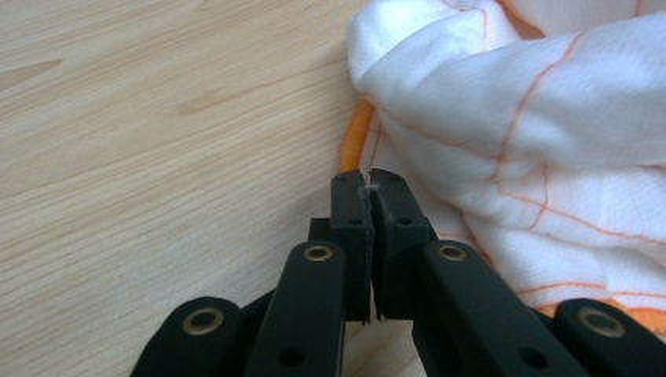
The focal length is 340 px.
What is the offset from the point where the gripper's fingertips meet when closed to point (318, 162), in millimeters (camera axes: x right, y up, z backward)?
(-16, 16, -11)

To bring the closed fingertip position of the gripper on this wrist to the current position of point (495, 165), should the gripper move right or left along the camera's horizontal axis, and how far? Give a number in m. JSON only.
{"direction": "right", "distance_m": 0.031}

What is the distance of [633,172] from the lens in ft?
0.294

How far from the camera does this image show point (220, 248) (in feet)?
0.356

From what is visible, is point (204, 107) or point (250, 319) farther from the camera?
point (204, 107)

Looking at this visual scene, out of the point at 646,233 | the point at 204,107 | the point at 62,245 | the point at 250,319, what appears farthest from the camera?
the point at 204,107

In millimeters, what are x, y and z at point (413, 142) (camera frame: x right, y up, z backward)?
(21, 12, -88)

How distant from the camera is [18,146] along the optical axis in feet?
0.412

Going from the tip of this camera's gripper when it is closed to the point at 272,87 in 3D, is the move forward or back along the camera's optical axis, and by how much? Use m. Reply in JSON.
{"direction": "forward", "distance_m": 0.027}

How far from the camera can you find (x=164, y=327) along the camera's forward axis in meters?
0.056

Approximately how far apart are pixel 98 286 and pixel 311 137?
8.4cm

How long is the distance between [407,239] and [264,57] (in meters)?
0.110

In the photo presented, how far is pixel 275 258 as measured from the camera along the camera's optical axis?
0.351 ft

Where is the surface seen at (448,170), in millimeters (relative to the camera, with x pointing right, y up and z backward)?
(30, 4, -86)

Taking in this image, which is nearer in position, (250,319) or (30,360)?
(250,319)

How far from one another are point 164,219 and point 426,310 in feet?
0.287

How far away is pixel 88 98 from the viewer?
13.6 cm

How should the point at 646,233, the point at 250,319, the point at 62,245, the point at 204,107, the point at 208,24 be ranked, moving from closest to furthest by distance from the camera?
the point at 250,319 < the point at 646,233 < the point at 62,245 < the point at 204,107 < the point at 208,24

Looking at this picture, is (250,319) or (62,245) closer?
(250,319)

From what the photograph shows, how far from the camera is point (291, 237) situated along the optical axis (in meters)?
0.110

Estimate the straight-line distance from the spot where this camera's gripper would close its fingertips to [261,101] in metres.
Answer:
0.061

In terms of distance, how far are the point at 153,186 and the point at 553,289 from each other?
0.402 ft

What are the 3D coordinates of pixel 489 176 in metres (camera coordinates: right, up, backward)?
(0.041, 0.003, -0.089)

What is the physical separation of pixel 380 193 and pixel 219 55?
0.340 ft

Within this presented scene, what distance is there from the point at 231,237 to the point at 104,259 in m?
0.040

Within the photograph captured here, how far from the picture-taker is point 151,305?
0.100m

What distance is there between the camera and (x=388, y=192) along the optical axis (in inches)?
3.48
